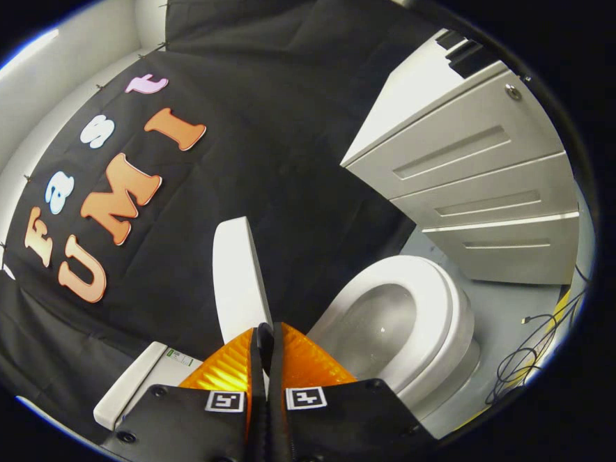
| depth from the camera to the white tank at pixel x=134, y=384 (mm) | 253 |
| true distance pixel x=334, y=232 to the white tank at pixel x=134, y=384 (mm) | 1021 |
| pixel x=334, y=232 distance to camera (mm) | 1092 |
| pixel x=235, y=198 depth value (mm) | 935 |
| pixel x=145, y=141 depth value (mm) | 789 |
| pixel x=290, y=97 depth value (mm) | 994 |
